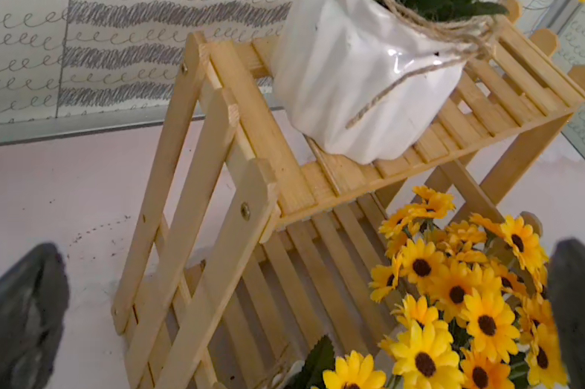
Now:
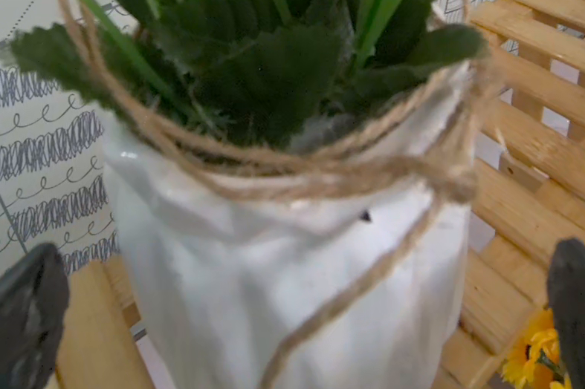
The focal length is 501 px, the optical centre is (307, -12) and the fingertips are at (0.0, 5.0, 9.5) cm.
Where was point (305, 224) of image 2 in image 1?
[417, 44]
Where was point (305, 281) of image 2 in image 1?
[402, 68]
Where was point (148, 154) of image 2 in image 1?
out of view
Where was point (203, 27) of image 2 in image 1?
out of view
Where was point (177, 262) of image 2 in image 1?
[352, 40]
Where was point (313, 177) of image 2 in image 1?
[429, 29]
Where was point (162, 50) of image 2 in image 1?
out of view
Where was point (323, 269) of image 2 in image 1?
[411, 66]
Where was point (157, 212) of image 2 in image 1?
[352, 17]
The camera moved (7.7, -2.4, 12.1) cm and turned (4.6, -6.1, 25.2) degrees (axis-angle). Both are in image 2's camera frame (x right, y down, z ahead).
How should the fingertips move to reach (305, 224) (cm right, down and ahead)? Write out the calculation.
Match in image 1: (417, 44)
Lens distortion: small
Corrected for the turn = (417, 44) rotated by (-4.6, 6.1, -25.2) degrees = (497, 20)
Parallax in y = 20 - 224 = -204 px
Pixels from centre = 20 - (-12) = 32 px
Depth = (focal length * move down - pixels from centre * move ahead) / parallax = (501 * (-2.4) - 32 * 12.1) / (-204) = (-1202.4 - 387.2) / (-204) = -1589.6 / (-204) = 7.8 cm
Right of the camera ~ 0.0 cm
Down from the camera ~ 3.5 cm
Offset = (right, down, depth) - fingertips = (0.0, 3.5, 7.8) - (0.0, 5.0, 9.5) = (0.0, -1.5, -1.7) cm
Would closing now pinch that exact spot? no
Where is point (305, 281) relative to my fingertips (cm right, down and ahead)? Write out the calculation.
Match in image 1: (402, 68)
Lens distortion: small
Corrected for the turn = (402, 68) rotated by (-4.6, 6.1, -25.2) degrees = (494, 49)
Parallax in y = 49 - 281 = -232 px
Pixels from centre = 49 - (-12) = 61 px
Depth = (focal length * move down - pixels from centre * move ahead) / parallax = (501 * (-2.4) - 61 * 12.1) / (-232) = (-1202.4 - 738.1) / (-232) = -1940.5 / (-232) = 8.4 cm
Right of the camera ~ 0.0 cm
Down from the camera ~ 4.6 cm
Offset = (right, down, depth) - fingertips = (0.0, 4.6, 8.4) - (0.0, 5.0, 9.5) = (0.0, -0.4, -1.1) cm
Would closing now pinch that exact spot? yes
